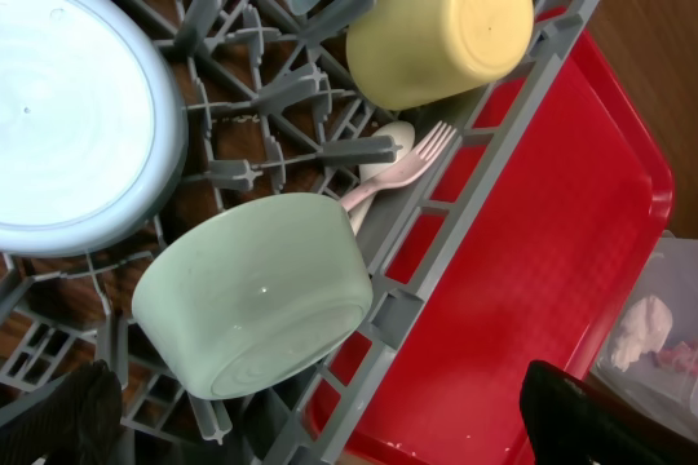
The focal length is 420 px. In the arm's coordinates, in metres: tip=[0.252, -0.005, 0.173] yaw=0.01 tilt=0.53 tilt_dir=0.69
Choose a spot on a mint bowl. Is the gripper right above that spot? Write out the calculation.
Mint bowl: at (256, 304)
Spot straight below the gripper: (235, 294)
Error right in the picture ~ 0.008 m
Error up in the picture ~ -0.004 m
Picture right, in the arm's axes = (cos(yaw), sin(yaw)) = (cos(0.01), sin(0.01)) = (1.000, 0.010)
Picture up, in the arm's axes = (-sin(yaw), cos(yaw)) = (-0.010, 1.000)
Move = error right * picture right + error up * picture up = 0.008 * (1.000, 0.010) + (-0.004) * (-0.010, 1.000) = (0.008, -0.004) m
Goal = tip + move = (0.252, -0.005) + (0.008, -0.004) = (0.260, -0.009) m
Distance to move = sqrt(0.008**2 + (-0.004)**2) = 0.009 m
Lined up (within 0.02 m)? 0.009 < 0.02, so yes
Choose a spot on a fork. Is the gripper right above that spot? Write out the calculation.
Fork: at (425, 147)
Spot straight below the gripper: (235, 294)
Error right in the picture ~ 0.131 m
Error up in the picture ~ 0.066 m
Picture right, in the arm's axes = (cos(yaw), sin(yaw)) = (cos(0.01), sin(0.01)) = (1.000, 0.010)
Picture up, in the arm's axes = (-sin(yaw), cos(yaw)) = (-0.010, 1.000)
Move = error right * picture right + error up * picture up = 0.131 * (1.000, 0.010) + 0.066 * (-0.010, 1.000) = (0.130, 0.067) m
Goal = tip + move = (0.252, -0.005) + (0.130, 0.067) = (0.382, 0.062) m
Distance to move = sqrt(0.130**2 + 0.067**2) = 0.146 m
Lined up (within 0.02 m)? 0.146 >= 0.02, so no
